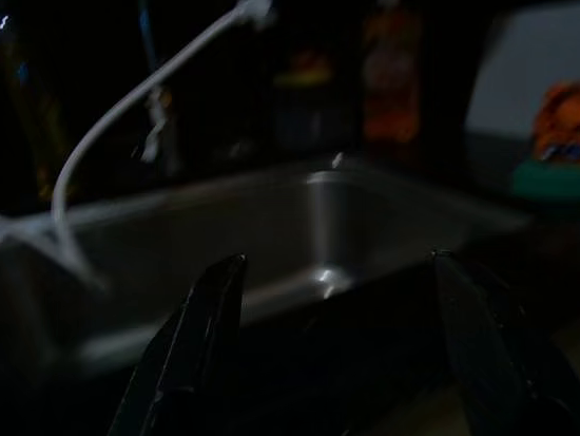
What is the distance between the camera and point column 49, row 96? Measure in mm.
542 mm from the camera.

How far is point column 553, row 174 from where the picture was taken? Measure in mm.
Estimated at 409 mm.

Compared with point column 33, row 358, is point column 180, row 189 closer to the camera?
No

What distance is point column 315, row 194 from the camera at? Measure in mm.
That's 670 mm.

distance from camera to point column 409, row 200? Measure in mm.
Maybe 541 mm.

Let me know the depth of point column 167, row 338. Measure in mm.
It's about 77 mm away.

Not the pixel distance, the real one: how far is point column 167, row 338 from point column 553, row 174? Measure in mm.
About 440 mm.

